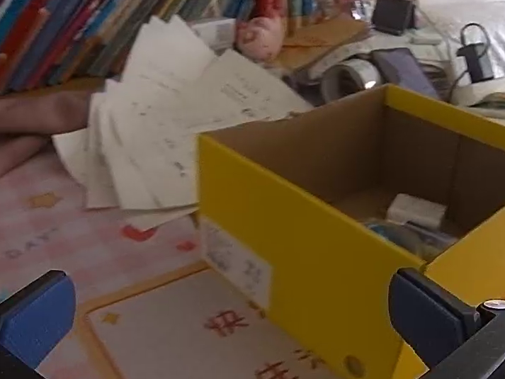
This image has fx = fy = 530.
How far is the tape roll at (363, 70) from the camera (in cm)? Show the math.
Physical size ≈ 8.9 cm
Edges: (320, 86), (376, 68)
Size in pixels = sqrt((376 - 320)^2 + (86 - 68)^2) = 59 px
Distance = focal length * physical size / size in pixels = 530 * 8.9 / 59 = 79.9 cm
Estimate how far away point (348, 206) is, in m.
0.532
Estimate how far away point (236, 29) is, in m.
0.868
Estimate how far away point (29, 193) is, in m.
0.552
